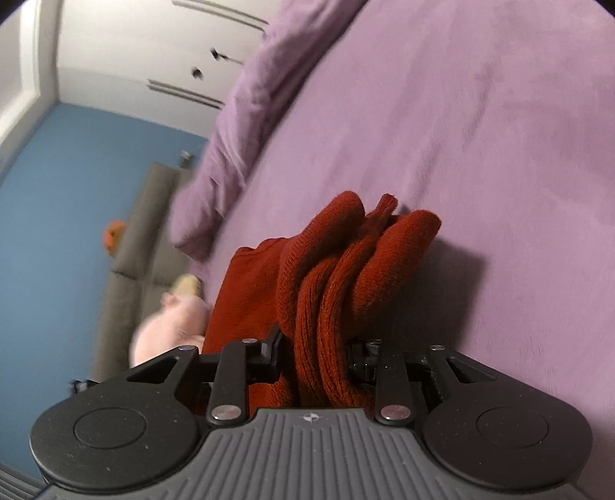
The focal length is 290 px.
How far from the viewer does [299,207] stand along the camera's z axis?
44.7 centimetres

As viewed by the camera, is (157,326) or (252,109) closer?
(252,109)

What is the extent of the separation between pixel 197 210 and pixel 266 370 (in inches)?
45.28

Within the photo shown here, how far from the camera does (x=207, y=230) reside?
4.041ft

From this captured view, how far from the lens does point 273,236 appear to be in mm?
539

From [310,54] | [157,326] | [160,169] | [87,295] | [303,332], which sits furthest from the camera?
[160,169]

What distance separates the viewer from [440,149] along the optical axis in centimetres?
19.8

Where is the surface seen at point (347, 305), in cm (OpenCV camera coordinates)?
(1.3, 1.6, 10.3)

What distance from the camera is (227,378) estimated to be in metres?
0.070

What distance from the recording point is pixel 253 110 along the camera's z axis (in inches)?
28.93

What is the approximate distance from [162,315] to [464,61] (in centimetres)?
100.0

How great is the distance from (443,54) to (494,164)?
5.81 inches

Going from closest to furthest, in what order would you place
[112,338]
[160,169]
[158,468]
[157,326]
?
[158,468], [157,326], [112,338], [160,169]

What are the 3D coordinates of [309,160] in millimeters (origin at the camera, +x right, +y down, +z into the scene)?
(-3, -170, 461)

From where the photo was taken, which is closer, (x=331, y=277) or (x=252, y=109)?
(x=331, y=277)

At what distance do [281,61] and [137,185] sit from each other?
6.064 feet

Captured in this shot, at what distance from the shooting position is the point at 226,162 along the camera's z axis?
0.940 m

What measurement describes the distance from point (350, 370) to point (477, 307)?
0.096m

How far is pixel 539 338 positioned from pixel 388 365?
0.095m

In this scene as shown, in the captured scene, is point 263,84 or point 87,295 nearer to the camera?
point 263,84

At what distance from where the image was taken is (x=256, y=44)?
1609 mm

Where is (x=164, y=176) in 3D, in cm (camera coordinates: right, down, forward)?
(-104.7, -61.0, 180.0)

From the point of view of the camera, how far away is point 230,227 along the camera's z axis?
1.048 meters
